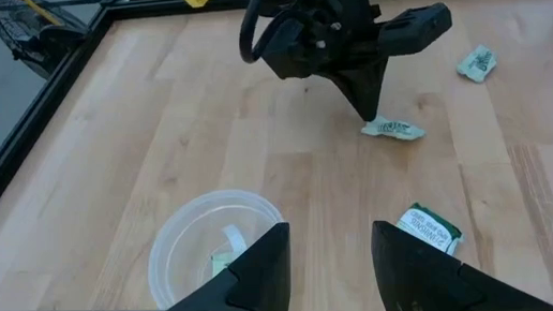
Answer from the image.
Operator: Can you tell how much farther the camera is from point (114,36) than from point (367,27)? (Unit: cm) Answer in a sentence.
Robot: Point (114,36) is farther from the camera than point (367,27) by 26.9 cm.
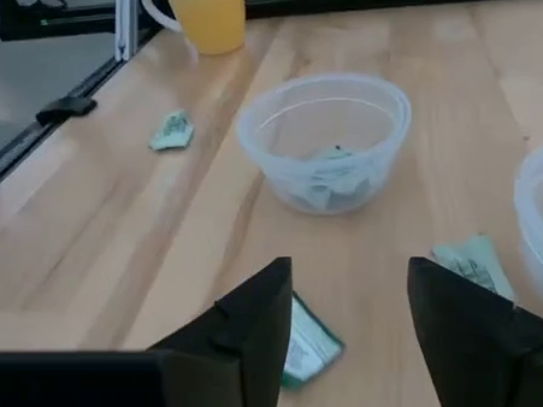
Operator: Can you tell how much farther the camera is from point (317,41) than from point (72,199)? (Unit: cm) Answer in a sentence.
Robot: Point (317,41) is farther from the camera than point (72,199) by 14.6 cm.
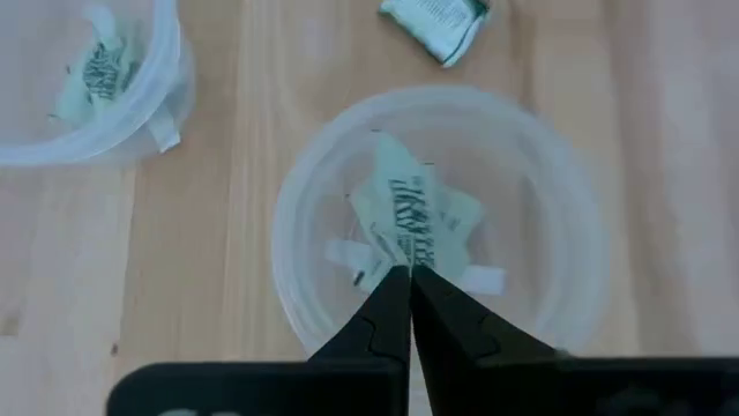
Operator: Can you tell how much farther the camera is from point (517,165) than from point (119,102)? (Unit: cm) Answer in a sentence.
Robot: Point (517,165) is farther from the camera than point (119,102) by 4.0 cm.
